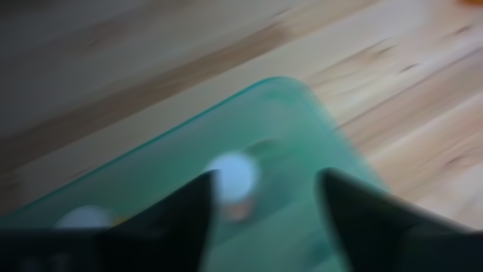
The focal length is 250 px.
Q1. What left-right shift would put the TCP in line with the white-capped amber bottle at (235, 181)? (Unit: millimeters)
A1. 15 mm to the left

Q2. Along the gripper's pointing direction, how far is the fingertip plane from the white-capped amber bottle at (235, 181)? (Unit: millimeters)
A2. 16 mm

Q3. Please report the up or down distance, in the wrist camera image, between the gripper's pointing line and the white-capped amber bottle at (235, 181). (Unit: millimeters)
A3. 9 mm down

